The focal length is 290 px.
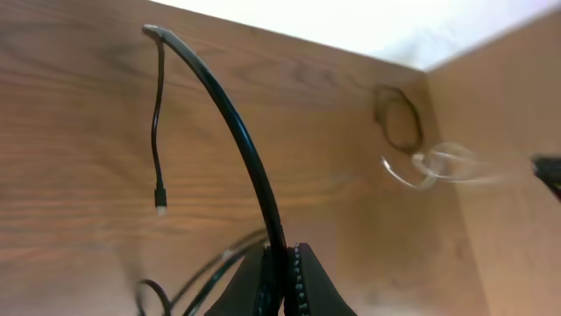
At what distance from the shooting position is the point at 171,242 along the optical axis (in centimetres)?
37.1

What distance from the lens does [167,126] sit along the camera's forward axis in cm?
40.4

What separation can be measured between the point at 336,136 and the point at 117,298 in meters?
0.462

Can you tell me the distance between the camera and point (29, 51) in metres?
0.331

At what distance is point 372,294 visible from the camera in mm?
559

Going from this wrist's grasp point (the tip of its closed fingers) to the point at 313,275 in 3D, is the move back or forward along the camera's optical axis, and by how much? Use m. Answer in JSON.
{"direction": "back", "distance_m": 0.023}

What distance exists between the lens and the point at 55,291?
0.296m

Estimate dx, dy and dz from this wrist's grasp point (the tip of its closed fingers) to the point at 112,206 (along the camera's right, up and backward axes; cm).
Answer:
(-20.5, -2.5, -24.8)

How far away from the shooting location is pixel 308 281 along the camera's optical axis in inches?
2.71

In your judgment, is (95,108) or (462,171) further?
(462,171)

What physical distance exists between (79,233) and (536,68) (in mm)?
1002

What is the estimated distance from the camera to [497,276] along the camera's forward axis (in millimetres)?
790

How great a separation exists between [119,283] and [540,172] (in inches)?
25.92

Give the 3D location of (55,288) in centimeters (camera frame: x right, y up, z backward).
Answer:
(-23.9, -13.7, -29.7)

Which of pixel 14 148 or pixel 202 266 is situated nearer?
pixel 14 148

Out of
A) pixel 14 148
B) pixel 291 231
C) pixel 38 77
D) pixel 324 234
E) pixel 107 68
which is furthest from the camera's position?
pixel 324 234

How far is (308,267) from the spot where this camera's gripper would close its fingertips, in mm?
22

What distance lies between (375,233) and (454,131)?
482mm

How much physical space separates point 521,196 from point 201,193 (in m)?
0.819

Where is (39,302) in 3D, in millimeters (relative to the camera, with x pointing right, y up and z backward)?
(-248, -146, -287)

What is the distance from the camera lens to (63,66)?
0.347 m

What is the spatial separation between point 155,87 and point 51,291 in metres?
0.273

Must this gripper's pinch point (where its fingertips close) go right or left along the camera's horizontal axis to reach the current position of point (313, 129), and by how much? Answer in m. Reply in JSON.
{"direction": "right", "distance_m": 0.062}

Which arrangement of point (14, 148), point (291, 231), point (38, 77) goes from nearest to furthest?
point (14, 148) < point (38, 77) < point (291, 231)

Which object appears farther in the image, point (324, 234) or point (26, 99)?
point (324, 234)

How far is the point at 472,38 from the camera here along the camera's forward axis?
2.527 feet

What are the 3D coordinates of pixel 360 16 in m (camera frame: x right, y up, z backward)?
(0.160, 0.291, -0.581)
